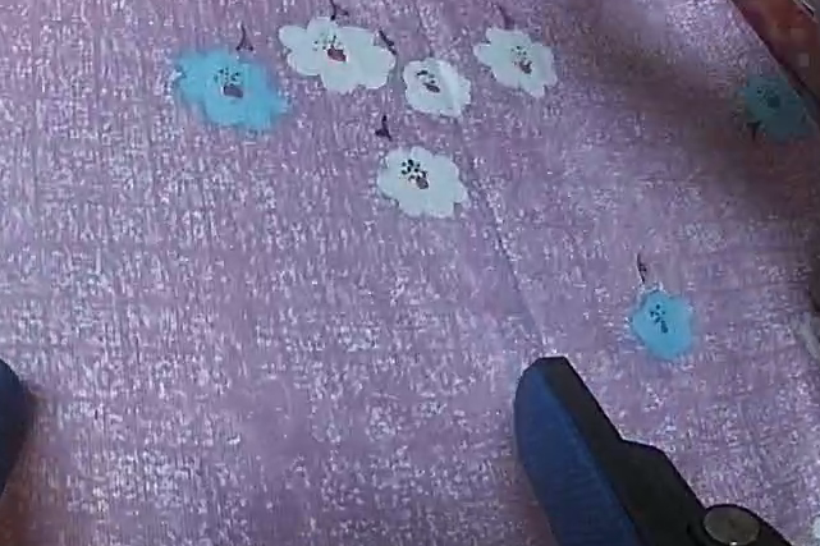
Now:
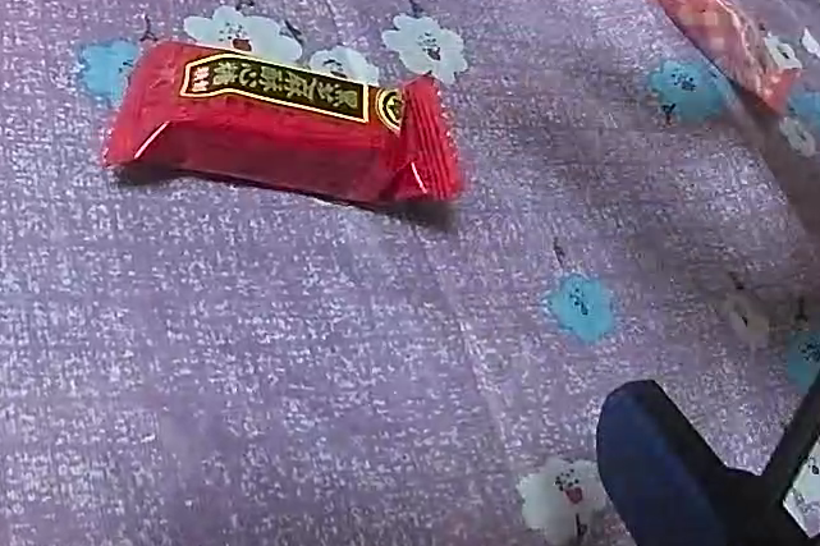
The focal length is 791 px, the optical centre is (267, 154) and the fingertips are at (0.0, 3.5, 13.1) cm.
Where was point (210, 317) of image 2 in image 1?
[298, 324]
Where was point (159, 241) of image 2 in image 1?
[251, 248]
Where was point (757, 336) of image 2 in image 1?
out of view
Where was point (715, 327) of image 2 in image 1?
[792, 348]
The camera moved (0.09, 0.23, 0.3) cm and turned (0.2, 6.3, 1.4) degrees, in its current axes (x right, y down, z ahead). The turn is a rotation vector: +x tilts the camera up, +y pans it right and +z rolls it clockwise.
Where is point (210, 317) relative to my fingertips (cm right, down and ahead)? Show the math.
Same point in image 1: (298, 324)
Lens distortion: small
With the camera's turn undone = (298, 324) rotated by (-0.2, -6.3, -1.4) degrees = (215, 327)
Shift in y = 327 - 317 = 10 px
Pixels from centre = 327 - 154 = 173 px
Depth = (focal length * move down - pixels from centre * move ahead) / shift = (791 * 0.23 - 173 * 0.3) / 10 = (181.93 - 51.9) / 10 = 130.03 / 10 = 13.0 cm
Right of the camera = (x - centre x) * depth / focal length = (210 - 267) * 13.0 / 791 = -0.9 cm
Down from the camera = (y - centre y) * depth / focal length = (317 - 154) * 13.0 / 791 = 2.7 cm
From the fingertips = (right, down, depth) - fingertips = (-0.9, 2.7, 13.0) - (0.0, 3.5, 13.1) = (-0.9, -0.8, -0.1) cm
Between the fingers? yes
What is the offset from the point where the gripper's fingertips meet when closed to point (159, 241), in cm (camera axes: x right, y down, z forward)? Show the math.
Same point in image 1: (251, 248)
Lens distortion: too large to triangulate
Depth: about 14.2 cm
Right of the camera = (x - centre x) * depth / focal length = (159 - 267) * 14.2 / 791 = -1.9 cm
Down from the camera = (y - centre y) * depth / focal length = (241 - 154) * 14.2 / 791 = 1.6 cm
From the fingertips = (right, down, depth) - fingertips = (-1.9, 1.6, 14.2) - (0.0, 3.5, 13.1) = (-1.9, -1.9, 1.1) cm
Between the fingers? no
